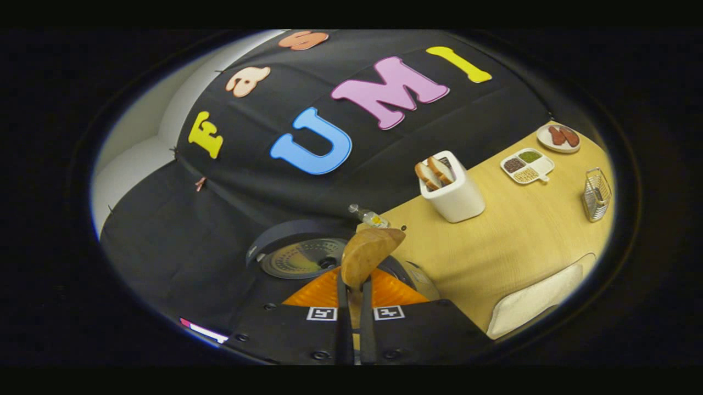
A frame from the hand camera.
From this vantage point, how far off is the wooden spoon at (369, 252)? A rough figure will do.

0.11m, roughly.

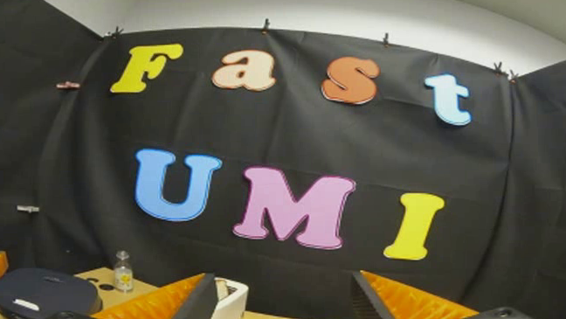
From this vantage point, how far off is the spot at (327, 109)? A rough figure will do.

0.84m, roughly.

